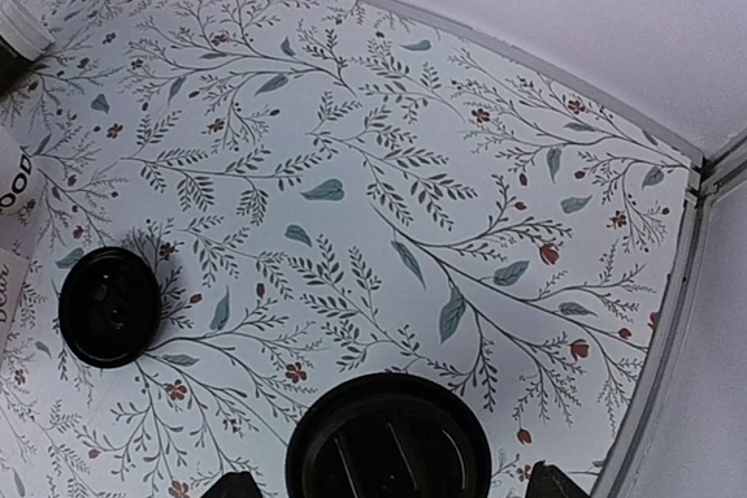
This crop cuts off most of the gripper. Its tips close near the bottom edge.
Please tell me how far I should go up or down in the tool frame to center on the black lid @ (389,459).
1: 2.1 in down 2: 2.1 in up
1
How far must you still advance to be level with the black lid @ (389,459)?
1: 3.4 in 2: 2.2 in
2
